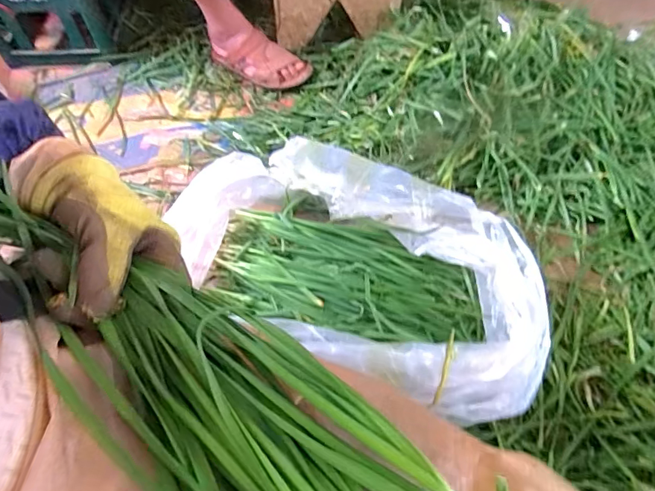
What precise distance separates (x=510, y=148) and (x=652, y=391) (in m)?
0.445

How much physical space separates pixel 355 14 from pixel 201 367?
0.967 metres

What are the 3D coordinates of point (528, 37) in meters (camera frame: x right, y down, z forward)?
(0.375, -0.389, 0.805)

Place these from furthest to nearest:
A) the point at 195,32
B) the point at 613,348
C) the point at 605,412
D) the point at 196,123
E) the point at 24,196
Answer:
1. the point at 195,32
2. the point at 196,123
3. the point at 613,348
4. the point at 605,412
5. the point at 24,196

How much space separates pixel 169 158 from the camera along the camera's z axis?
2.933 ft

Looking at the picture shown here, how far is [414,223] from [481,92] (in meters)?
0.285

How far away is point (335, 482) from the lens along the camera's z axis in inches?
8.29

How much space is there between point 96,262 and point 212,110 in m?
0.778

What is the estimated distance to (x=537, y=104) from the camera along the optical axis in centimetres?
80.8

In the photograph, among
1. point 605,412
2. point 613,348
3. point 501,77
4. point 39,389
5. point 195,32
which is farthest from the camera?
point 195,32

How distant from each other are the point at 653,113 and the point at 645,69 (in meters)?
0.095

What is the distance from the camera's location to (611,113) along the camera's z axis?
0.814 meters

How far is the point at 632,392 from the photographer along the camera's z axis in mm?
615

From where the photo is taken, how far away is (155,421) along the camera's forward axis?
23.3 cm

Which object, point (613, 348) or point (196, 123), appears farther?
point (196, 123)

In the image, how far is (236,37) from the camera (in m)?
0.959

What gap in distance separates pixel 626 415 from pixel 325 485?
0.581 meters

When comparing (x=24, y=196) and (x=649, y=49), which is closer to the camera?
(x=24, y=196)

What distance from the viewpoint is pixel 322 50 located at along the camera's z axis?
1.020 meters

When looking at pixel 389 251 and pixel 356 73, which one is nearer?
pixel 389 251

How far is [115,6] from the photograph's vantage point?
107.5cm

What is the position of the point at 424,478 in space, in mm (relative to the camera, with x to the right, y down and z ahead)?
(45, 108, 200)

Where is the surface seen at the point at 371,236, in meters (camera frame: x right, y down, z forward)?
(0.078, -0.016, 0.770)
